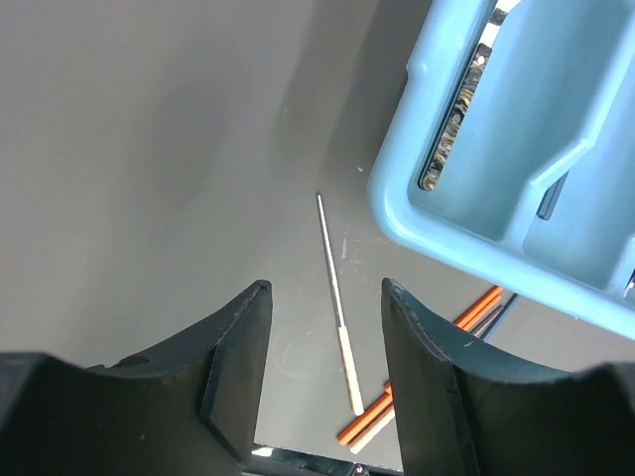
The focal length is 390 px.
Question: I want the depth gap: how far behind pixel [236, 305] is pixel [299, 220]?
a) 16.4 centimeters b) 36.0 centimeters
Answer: a)

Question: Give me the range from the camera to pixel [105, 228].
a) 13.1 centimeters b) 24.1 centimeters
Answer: b)

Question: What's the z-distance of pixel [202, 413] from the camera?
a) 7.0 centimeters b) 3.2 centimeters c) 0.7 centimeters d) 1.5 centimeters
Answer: a)

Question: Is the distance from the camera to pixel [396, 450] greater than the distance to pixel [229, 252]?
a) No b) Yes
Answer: b)

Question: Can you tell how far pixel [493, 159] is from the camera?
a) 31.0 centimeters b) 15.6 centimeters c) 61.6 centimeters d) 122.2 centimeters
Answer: a)

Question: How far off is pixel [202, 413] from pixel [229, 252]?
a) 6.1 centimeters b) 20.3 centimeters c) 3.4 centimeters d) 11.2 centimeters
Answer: b)

